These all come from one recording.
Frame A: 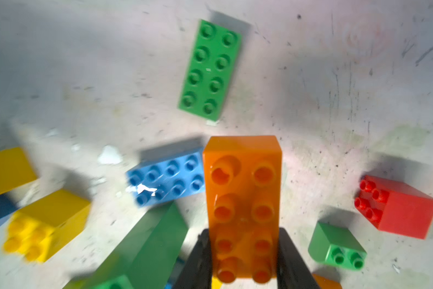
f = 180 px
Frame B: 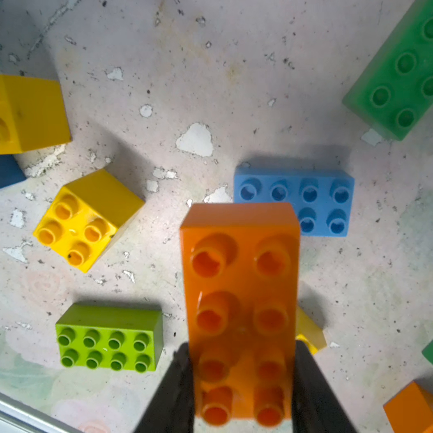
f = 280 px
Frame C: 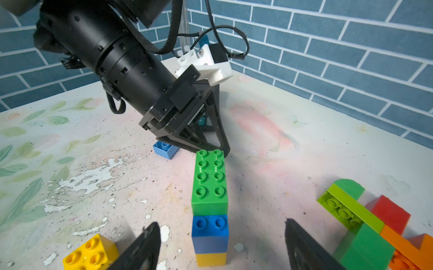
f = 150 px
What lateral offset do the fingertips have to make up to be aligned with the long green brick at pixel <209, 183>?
Left 0.9 centimeters
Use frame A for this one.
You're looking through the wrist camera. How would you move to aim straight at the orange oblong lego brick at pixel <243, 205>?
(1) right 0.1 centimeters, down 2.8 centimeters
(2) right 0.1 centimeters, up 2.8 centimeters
2
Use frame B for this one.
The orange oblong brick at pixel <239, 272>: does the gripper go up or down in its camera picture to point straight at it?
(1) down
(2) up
2
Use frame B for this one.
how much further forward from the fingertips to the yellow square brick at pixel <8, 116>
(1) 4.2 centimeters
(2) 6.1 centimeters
2
